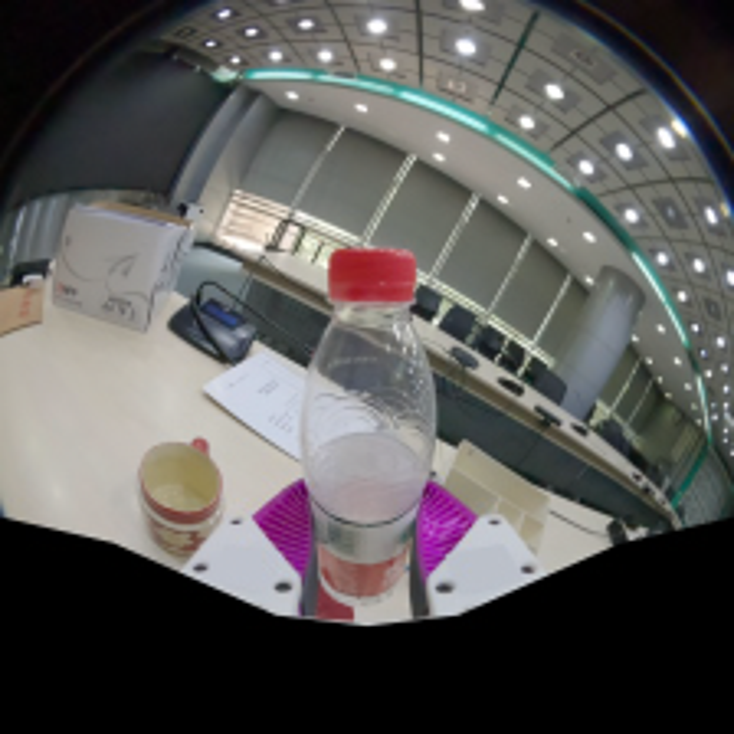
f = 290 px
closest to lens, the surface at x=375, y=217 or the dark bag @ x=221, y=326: dark bag @ x=221, y=326
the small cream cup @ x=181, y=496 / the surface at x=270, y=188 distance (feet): 17
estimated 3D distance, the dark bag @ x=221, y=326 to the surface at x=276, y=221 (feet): 15
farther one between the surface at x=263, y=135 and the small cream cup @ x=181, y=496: surface at x=263, y=135
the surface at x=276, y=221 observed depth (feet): 14
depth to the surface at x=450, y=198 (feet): 14
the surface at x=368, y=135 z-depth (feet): 12
